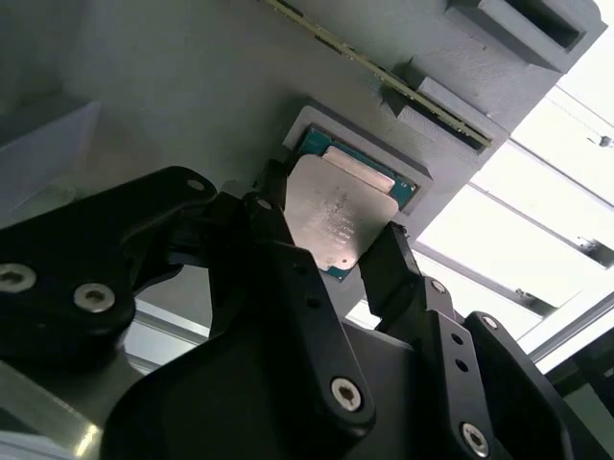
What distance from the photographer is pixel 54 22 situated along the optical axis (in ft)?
0.426

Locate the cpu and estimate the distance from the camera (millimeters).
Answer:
(335, 211), 143 millimeters

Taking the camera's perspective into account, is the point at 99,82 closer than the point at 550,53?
No

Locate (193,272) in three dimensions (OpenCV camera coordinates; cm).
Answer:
(-5.5, 2.2, 18.7)

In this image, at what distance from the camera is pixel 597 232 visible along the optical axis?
17.6 centimetres

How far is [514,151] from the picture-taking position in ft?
0.514

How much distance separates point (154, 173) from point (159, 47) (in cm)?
6.1

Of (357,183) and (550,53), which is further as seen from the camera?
(357,183)

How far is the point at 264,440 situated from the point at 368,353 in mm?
33

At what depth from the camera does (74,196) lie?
16.6 centimetres

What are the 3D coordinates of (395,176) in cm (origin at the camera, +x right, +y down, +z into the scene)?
(3.4, -1.9, 14.3)

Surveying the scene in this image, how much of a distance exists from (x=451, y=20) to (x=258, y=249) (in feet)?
0.335

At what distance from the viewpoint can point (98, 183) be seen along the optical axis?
162mm

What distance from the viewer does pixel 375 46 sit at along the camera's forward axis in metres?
0.131

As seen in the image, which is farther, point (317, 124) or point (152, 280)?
point (317, 124)

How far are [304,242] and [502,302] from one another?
12.1 cm

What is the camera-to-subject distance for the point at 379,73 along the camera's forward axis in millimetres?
111

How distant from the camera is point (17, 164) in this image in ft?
0.376
